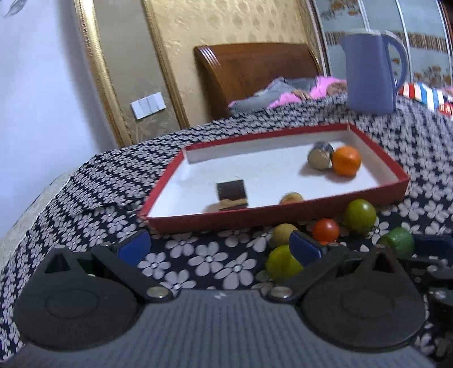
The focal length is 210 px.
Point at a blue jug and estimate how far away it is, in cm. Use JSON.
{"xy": [371, 88], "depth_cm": 40.4}
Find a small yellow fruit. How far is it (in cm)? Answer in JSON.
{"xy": [282, 231], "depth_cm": 18.3}
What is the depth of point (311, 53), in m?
2.10
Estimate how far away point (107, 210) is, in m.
0.34
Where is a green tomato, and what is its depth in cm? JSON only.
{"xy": [361, 212], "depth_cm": 16.6}
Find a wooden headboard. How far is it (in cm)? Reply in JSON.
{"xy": [233, 70], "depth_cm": 125.3}
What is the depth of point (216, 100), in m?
1.23
